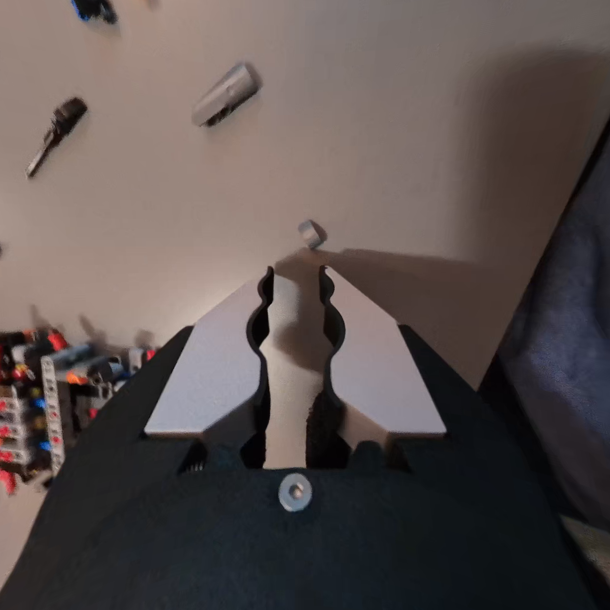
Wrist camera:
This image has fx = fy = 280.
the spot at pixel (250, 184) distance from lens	0.152 m.
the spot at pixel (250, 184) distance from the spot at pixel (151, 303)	0.096 m.
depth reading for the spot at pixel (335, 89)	0.138 m.
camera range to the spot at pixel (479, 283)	0.144 m.
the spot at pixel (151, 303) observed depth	0.172 m.
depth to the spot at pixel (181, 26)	0.142 m.
